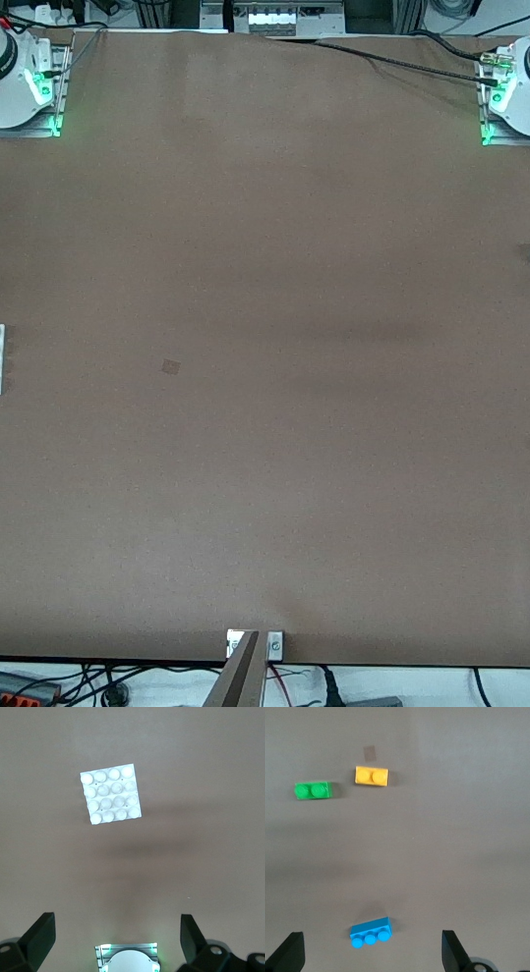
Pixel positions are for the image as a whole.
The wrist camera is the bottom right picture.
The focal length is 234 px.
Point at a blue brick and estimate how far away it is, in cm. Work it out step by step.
Position in the image: (370, 931)
Edges: (350, 938), (391, 927)
Size in pixels = √((391 − 350)² + (938 − 927)²) = 42 px
Real size ≈ 9.9 cm
Distance from the camera = focal length × real size ÷ size in pixels = 234 × 9.9 ÷ 42 = 55.2 cm
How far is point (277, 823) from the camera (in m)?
0.508
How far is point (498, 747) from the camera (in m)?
0.481
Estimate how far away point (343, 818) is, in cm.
51.0
